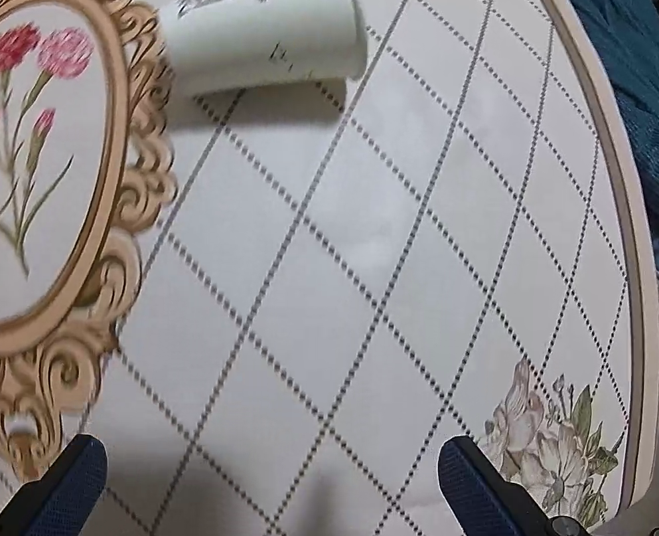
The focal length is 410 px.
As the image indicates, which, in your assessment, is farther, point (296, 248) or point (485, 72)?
point (485, 72)

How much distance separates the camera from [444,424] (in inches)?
8.31

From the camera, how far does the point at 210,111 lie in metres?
0.21

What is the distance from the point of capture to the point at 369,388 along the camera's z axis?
205mm

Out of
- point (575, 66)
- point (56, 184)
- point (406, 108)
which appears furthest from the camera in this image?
point (575, 66)

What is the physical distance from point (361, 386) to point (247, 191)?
0.378 ft

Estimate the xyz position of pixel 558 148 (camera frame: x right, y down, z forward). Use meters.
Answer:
(0.163, -0.088, 0.249)

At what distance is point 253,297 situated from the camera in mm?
199

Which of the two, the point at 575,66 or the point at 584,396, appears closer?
the point at 584,396

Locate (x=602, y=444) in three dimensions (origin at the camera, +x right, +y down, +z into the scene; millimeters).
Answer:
(210, 119, 235)

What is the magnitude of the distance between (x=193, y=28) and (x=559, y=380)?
28.3 cm

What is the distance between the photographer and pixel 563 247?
0.788 feet

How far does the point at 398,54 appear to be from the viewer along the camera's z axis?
23.2 cm

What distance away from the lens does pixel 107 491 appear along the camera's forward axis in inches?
6.77

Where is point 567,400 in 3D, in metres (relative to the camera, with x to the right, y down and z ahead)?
(0.163, 0.080, 0.230)

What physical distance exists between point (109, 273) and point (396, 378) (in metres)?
0.16

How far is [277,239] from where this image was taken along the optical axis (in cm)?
20.5

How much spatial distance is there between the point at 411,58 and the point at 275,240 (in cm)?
14.8

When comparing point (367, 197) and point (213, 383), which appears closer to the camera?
point (213, 383)

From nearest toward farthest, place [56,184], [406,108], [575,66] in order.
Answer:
[56,184] < [406,108] < [575,66]

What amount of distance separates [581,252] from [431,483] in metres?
0.18

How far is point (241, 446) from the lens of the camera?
190mm

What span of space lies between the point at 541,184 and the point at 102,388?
11.35 inches
